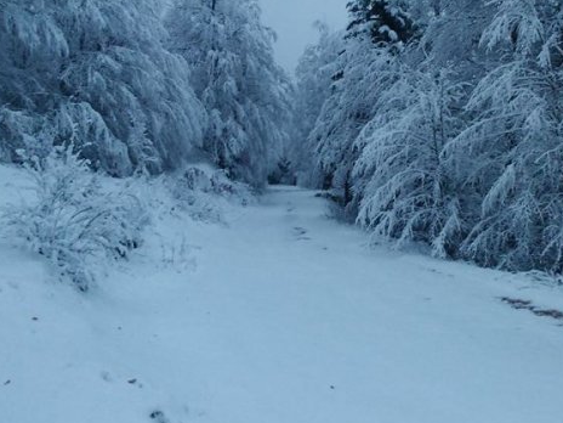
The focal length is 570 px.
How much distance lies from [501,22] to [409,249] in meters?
4.77

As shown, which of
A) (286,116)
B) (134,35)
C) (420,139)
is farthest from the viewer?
(286,116)

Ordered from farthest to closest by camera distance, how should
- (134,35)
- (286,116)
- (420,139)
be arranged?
(286,116) → (134,35) → (420,139)

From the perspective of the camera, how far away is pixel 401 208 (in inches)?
449

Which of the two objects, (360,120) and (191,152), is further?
(191,152)

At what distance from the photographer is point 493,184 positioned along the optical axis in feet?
34.1

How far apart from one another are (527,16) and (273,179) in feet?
124

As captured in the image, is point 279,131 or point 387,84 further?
point 279,131

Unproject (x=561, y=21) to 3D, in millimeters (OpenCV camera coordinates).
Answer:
(4964, -3379, 9591)

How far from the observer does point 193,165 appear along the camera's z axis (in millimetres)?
21334

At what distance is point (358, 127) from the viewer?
17917mm

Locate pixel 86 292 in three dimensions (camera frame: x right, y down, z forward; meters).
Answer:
(-1.85, 0.77, 5.77)

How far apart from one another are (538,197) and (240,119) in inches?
614

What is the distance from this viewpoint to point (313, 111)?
34903 millimetres

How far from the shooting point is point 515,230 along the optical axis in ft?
30.5

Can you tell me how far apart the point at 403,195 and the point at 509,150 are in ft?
7.90

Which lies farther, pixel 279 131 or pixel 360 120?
pixel 279 131

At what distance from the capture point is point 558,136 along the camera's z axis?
350 inches

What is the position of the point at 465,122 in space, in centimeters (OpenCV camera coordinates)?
(375, -182, 1130)

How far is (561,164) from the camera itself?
8.87 m

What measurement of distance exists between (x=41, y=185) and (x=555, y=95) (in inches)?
313

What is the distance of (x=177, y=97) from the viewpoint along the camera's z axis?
769 inches

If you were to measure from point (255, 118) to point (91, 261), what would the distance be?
17.8 metres
